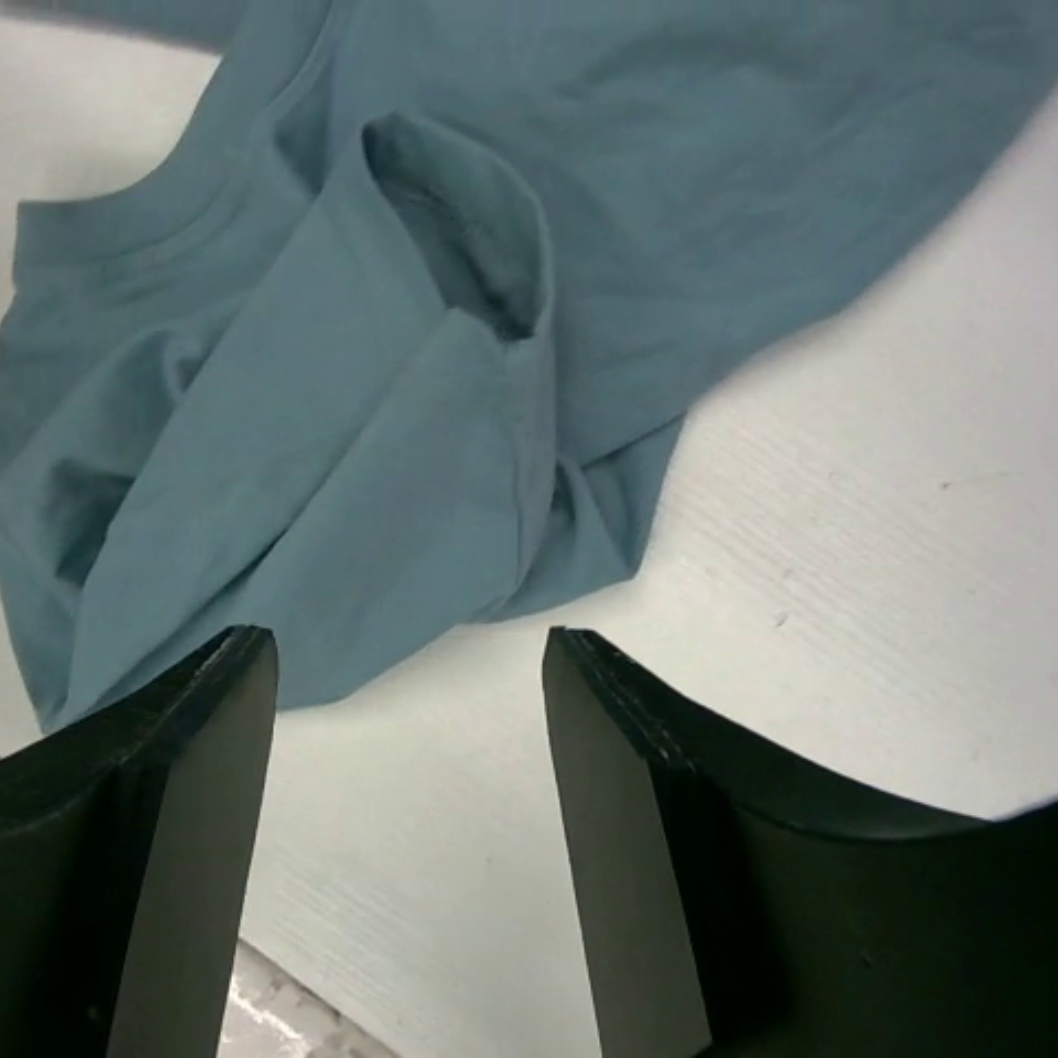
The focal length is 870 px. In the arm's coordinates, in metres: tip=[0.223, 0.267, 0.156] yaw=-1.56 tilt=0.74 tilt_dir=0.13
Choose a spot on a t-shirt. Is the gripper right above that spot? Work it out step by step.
T-shirt: pixel (349, 384)
Where the gripper would land: (454, 553)
Gap right in the picture: about -0.028 m
Gap up in the picture: about 0.048 m
Picture right, in the arm's axes = (cos(yaw), sin(yaw)) = (cos(-1.56), sin(-1.56)) = (0.011, -1.000)
Picture up, in the arm's axes = (-sin(yaw), cos(yaw)) = (1.000, 0.011)
Move = gap right * picture right + gap up * picture up = -0.028 * (0.011, -1.000) + 0.048 * (1.000, 0.011) = (0.048, 0.029) m
New position = tip + move = (0.223, 0.267) + (0.048, 0.029) = (0.271, 0.296) m
Distance to move = sqrt(0.048^2 + 0.029^2) = 0.056 m
Lined up (within 0.02 m)? 0.056 >= 0.02, so no
